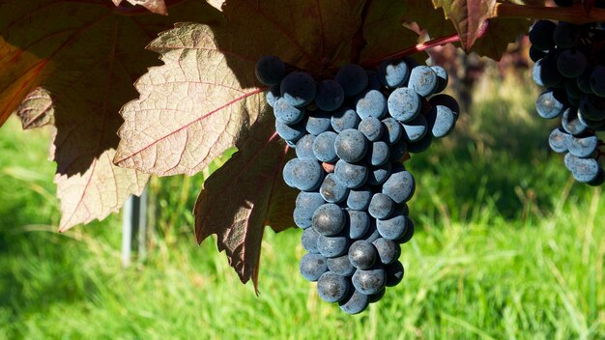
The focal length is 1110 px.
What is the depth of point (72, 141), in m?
0.60
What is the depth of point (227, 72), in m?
0.52
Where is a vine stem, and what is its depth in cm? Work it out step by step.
Position in the image: (424, 46)
Opposite edges: (363, 65), (488, 24)
Size in pixels = sqrt((488 - 363)**2 + (65 - 24)**2) = 132 px
Physical size ~ 6.1 cm
Depth = focal length * physical size / size in pixels = 1110 * 6.1 / 132 = 51.3 cm
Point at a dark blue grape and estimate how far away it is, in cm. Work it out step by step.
Position in the image: (302, 174)
Opposite edges: (283, 171), (323, 178)
Size in pixels = sqrt((323 - 283)**2 + (178 - 171)**2) = 41 px
Physical size ~ 1.9 cm
Depth = focal length * physical size / size in pixels = 1110 * 1.9 / 41 = 51.4 cm
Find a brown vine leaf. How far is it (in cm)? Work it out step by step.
Position in the image: (245, 200)
Opposite edges: (230, 264), (271, 115)
Size in pixels = sqrt((271 - 230)**2 + (264 - 115)**2) = 155 px
Physical size ~ 7.5 cm
Depth = focal length * physical size / size in pixels = 1110 * 7.5 / 155 = 53.7 cm
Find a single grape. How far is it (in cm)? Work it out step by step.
Position in the image: (298, 89)
Opposite edges: (289, 73), (307, 103)
Size in pixels = sqrt((307 - 289)**2 + (103 - 73)**2) = 35 px
Physical size ~ 1.6 cm
Depth = focal length * physical size / size in pixels = 1110 * 1.6 / 35 = 50.7 cm
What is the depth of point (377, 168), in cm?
51.7
